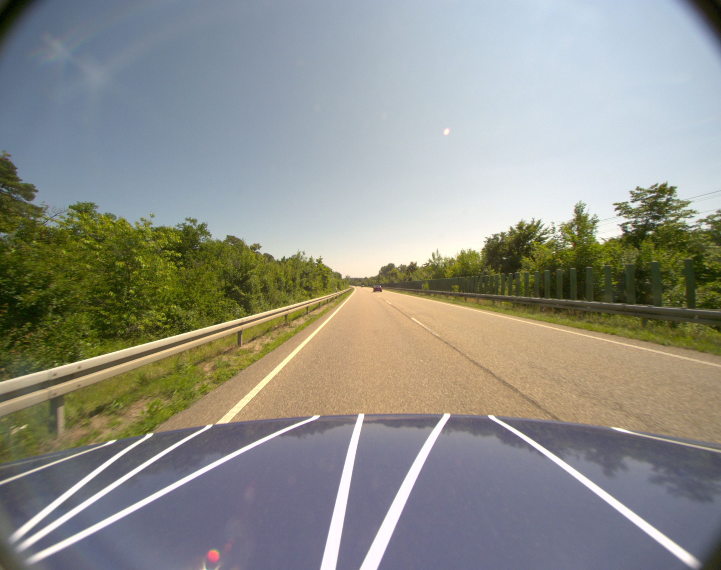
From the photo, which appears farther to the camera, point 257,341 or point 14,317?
point 257,341

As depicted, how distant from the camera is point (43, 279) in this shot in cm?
540

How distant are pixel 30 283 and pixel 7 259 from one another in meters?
0.72

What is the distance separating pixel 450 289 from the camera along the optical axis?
2206 cm

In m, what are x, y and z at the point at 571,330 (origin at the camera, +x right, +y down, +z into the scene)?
(6.64, 1.35, 8.04)

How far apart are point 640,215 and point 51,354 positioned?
26666 millimetres

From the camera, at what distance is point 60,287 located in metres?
5.77

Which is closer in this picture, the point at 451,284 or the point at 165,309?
the point at 165,309

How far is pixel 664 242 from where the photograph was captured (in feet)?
47.3

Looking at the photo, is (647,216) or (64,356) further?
(647,216)

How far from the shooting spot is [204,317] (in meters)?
11.2

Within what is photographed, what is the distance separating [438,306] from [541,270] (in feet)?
21.5

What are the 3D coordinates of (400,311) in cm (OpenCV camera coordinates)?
(237, 141, 1548)

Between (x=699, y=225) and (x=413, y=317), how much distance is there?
16356 mm

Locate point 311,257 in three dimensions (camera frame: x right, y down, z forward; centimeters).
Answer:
(-631, -377, 3197)

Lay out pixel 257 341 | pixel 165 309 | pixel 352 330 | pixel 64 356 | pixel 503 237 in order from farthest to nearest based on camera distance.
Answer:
pixel 503 237
pixel 165 309
pixel 352 330
pixel 257 341
pixel 64 356

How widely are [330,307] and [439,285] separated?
11.9 m

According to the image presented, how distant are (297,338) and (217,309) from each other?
554cm

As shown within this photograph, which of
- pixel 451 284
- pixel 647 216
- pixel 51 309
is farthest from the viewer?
pixel 451 284

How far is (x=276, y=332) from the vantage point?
393 inches

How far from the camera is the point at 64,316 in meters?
5.78

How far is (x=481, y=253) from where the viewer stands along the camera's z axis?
29104 millimetres

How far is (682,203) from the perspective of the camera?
529 inches
